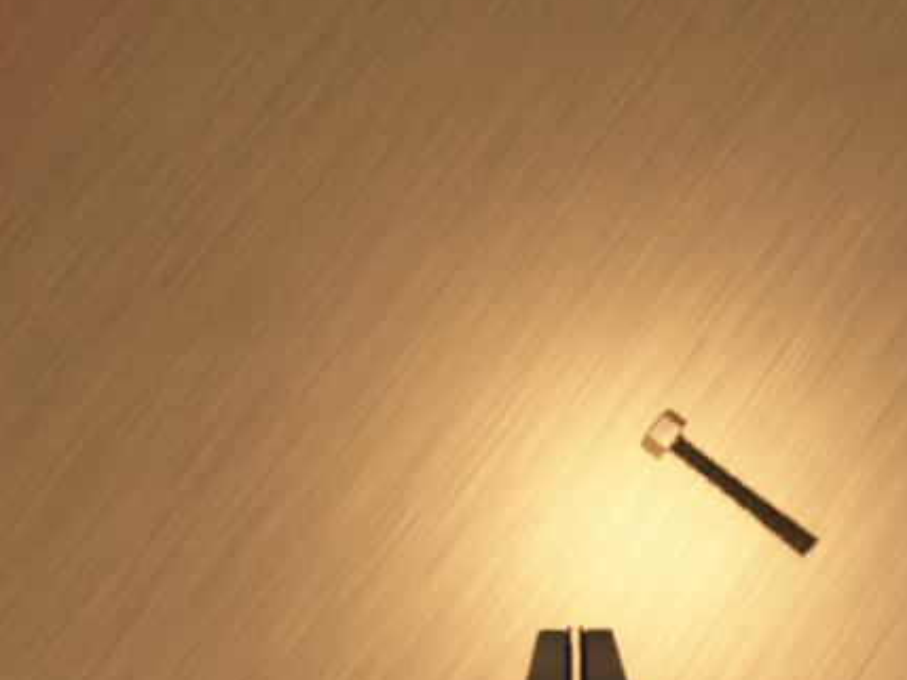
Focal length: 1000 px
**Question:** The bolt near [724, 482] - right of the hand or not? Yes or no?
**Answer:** Yes

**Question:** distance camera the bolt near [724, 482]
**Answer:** About 21.6 centimetres

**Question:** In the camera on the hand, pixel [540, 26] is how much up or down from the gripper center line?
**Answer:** Up: 8.3 centimetres

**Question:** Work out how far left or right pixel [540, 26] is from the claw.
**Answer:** Left: 0.7 centimetres

